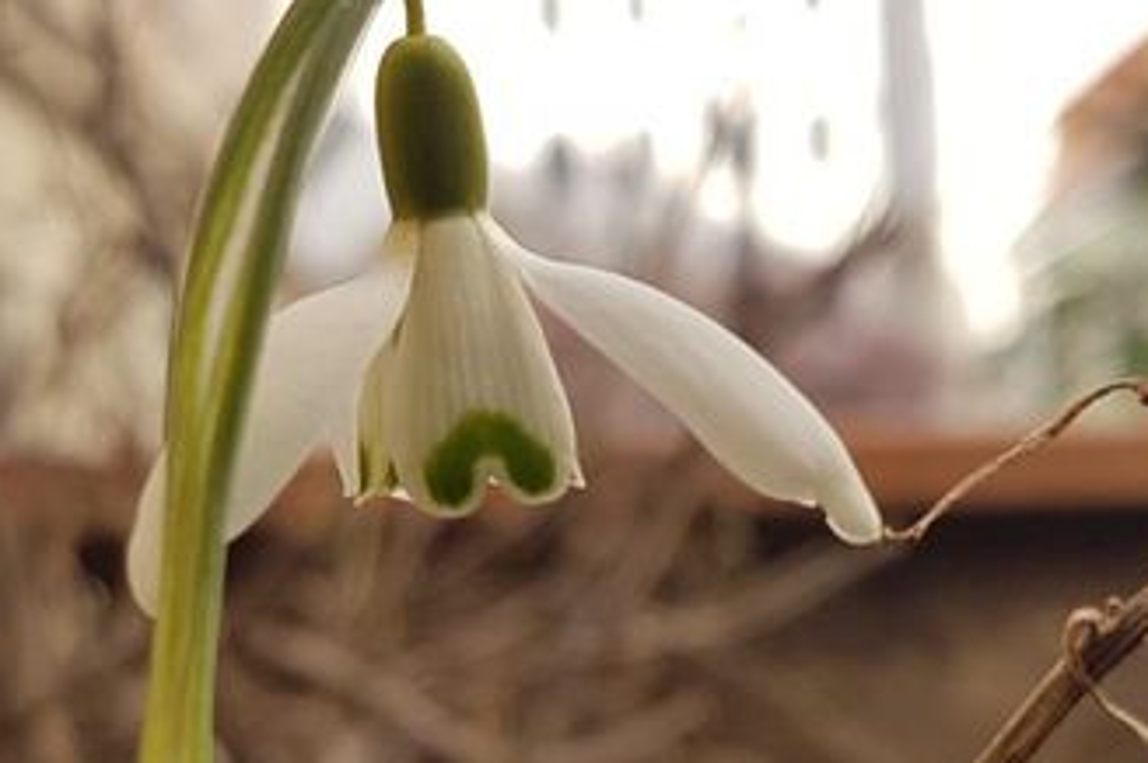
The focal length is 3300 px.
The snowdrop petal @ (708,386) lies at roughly 6 inches from the camera.
